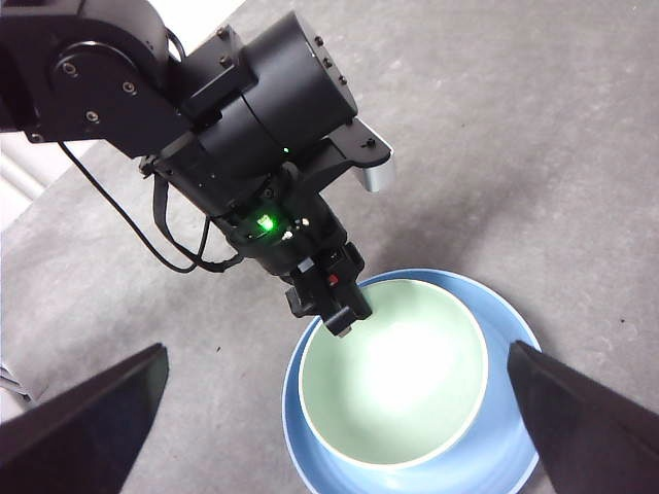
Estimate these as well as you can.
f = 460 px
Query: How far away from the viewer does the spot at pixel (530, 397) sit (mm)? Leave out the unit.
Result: 108
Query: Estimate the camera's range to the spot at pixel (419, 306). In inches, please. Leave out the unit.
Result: 14.1
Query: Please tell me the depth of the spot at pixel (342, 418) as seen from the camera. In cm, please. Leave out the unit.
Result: 34.1
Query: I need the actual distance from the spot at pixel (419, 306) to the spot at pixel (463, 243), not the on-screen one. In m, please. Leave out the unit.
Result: 0.098
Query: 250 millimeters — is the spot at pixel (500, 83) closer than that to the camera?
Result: nope
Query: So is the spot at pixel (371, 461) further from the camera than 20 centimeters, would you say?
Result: yep
